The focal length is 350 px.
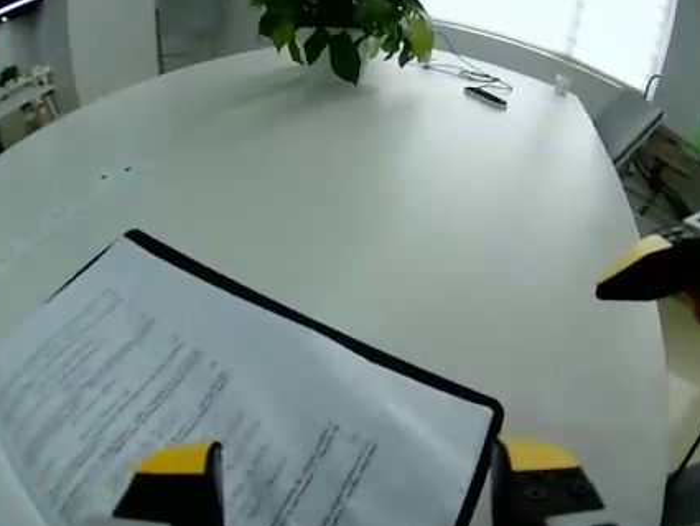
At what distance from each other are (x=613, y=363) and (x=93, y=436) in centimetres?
33.9

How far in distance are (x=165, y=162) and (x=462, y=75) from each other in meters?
0.92

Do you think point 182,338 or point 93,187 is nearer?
point 182,338

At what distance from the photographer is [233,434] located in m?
0.14

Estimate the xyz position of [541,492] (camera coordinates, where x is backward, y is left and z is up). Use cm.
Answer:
(-6.2, -4.7, -5.6)

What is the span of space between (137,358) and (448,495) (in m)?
0.18

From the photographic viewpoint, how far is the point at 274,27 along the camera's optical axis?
1.856ft

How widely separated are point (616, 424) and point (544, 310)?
0.339ft

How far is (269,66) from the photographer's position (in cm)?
81.3

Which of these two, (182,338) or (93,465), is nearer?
(93,465)

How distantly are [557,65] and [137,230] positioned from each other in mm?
2219

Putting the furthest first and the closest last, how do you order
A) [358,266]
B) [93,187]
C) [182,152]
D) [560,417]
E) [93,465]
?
1. [182,152]
2. [93,187]
3. [358,266]
4. [560,417]
5. [93,465]

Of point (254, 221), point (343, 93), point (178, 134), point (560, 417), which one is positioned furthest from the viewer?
point (343, 93)

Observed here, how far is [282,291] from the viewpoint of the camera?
0.744 ft

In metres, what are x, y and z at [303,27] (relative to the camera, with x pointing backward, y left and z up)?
(-0.529, 0.086, 0.435)

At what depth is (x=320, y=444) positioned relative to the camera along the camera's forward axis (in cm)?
14.4

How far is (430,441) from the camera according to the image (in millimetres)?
144

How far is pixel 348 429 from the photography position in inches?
5.88

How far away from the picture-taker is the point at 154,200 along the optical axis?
302mm

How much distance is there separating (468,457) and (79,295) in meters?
0.27

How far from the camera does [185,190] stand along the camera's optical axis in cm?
31.6

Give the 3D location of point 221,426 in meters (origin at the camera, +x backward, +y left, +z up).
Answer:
(-0.147, 0.063, -0.078)

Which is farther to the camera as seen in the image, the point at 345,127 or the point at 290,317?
the point at 345,127
